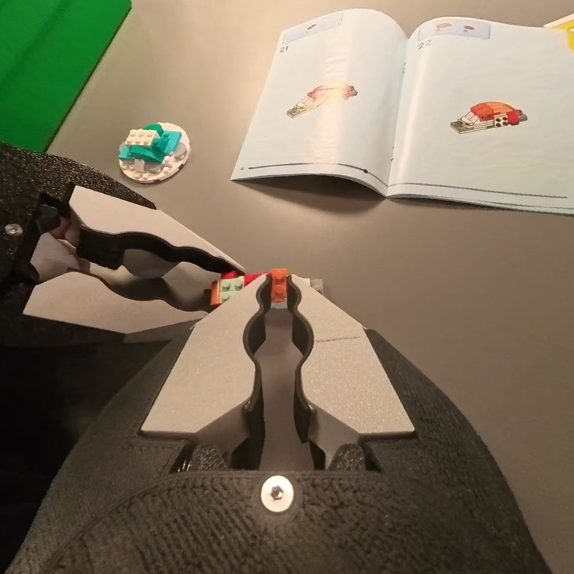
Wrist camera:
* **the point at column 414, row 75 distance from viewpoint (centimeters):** 24.1
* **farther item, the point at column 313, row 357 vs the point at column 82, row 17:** point at column 82, row 17
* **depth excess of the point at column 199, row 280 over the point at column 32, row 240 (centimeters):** 6.8
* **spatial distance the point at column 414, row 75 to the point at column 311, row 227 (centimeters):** 16.0
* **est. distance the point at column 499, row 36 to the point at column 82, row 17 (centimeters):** 37.9
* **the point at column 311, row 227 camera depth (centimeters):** 20.4
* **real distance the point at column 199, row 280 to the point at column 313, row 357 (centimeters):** 13.7
